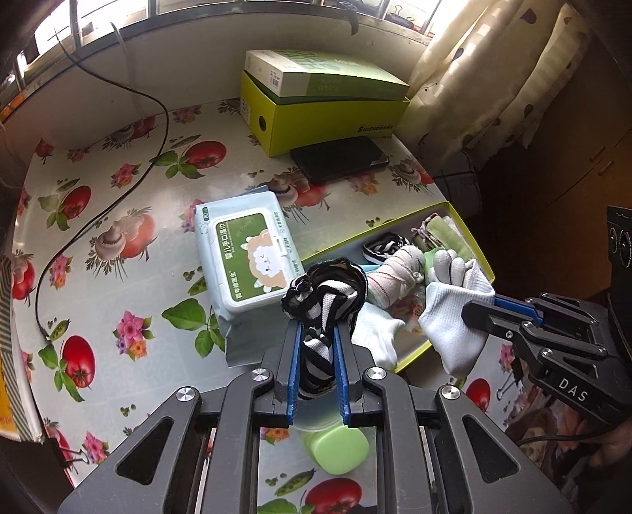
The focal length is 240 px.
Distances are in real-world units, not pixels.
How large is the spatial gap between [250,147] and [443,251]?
325mm

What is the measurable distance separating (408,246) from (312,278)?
0.592ft

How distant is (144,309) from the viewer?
22.7 cm

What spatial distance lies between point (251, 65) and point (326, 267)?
14.07 inches

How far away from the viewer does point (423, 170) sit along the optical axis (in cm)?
41.1

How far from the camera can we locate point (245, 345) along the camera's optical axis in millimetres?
209

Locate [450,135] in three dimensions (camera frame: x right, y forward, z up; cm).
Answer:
(31.0, 43.3, 29.6)

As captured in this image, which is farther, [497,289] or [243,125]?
[497,289]

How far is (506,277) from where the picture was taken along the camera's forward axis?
2.669 feet

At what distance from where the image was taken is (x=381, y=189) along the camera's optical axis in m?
0.369

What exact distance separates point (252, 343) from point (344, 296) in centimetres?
13.3

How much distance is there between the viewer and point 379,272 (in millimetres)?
253

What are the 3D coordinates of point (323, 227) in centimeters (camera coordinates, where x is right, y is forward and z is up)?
(1.2, 31.6, 5.0)

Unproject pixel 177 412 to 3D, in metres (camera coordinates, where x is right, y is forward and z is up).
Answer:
(-0.042, 0.056, -0.045)

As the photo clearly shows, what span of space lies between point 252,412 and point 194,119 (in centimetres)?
47.7

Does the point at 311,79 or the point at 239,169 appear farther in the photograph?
the point at 239,169

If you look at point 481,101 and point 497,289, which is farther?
point 497,289

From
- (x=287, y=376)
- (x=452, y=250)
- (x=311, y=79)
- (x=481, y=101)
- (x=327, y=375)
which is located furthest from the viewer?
(x=481, y=101)

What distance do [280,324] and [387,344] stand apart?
104 millimetres

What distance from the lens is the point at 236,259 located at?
0.205 meters

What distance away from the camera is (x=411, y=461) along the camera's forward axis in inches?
1.65

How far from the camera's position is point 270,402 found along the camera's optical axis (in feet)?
0.233

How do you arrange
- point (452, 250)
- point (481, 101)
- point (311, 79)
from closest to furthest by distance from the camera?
1. point (452, 250)
2. point (311, 79)
3. point (481, 101)
